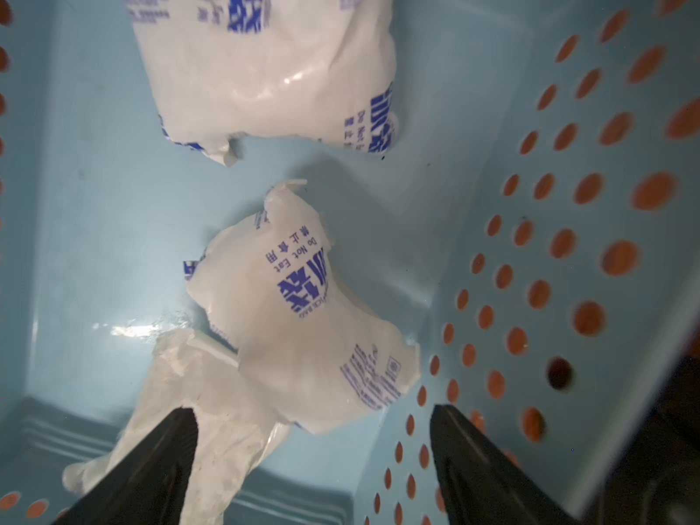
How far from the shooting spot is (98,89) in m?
0.111

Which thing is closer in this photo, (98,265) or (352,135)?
(352,135)

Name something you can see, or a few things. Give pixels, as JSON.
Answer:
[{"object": "ice pack", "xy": [299, 313]}]

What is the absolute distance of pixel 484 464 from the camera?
0.078 metres

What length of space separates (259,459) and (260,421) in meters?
0.023

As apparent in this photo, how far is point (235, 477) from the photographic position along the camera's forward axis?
0.477 feet

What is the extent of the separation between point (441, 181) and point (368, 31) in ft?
0.225

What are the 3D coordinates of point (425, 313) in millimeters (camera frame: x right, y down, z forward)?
(36, 23, 151)

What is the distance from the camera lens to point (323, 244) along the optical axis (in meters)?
0.109

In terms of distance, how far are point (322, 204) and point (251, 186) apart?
0.108 ft

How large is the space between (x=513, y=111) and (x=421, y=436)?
13.2 cm

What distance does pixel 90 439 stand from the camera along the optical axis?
0.148m

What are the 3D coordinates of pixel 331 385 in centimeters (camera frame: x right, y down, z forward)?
(-0.8, 4.2, 10.8)

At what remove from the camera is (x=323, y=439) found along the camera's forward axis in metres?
0.165

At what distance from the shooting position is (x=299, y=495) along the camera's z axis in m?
0.173

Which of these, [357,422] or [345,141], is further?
[357,422]

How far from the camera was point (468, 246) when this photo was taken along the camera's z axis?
13.4 cm

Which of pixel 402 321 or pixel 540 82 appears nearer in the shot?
pixel 540 82
